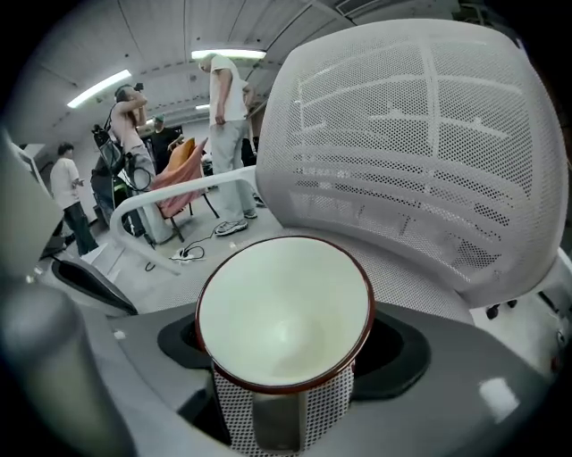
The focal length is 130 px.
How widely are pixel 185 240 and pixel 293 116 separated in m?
1.289

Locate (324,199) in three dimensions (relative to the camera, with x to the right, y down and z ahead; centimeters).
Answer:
(6.5, -5.5, 21.6)

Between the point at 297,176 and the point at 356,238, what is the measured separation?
0.504 feet

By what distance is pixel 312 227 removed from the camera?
27.7 cm

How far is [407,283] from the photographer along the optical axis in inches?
5.65

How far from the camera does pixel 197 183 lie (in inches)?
7.84

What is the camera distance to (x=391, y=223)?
0.166m

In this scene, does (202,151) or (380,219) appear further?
(202,151)

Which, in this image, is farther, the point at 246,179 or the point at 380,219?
the point at 246,179

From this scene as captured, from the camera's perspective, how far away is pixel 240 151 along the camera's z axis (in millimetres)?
995

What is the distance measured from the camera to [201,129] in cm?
383.3

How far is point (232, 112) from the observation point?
0.724m

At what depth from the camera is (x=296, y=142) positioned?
0.192m

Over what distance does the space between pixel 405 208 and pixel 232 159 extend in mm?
1105

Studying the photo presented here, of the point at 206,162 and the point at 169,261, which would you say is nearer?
the point at 169,261

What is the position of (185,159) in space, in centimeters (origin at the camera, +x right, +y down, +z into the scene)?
(-97.0, -71.2, 103.3)

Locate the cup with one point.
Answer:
(282, 311)

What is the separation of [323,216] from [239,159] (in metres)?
1.066
